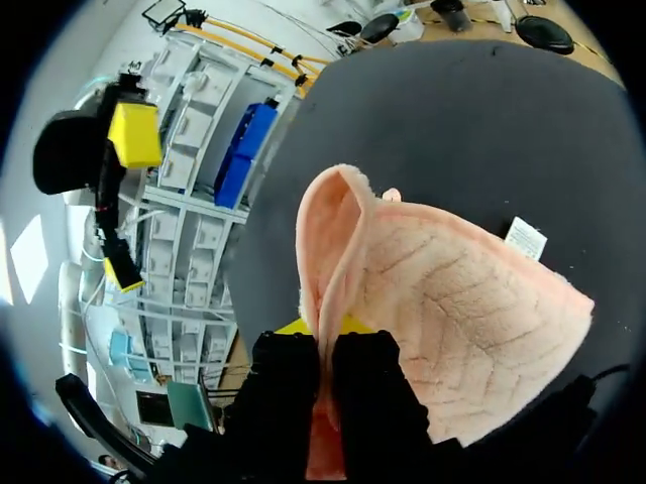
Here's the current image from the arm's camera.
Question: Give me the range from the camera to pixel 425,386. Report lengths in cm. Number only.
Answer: 13.0

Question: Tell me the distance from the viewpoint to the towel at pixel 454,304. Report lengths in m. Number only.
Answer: 0.132

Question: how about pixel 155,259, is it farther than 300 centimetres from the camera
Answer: No.

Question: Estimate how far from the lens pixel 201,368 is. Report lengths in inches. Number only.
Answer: 83.7

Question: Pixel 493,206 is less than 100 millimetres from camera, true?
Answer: No.

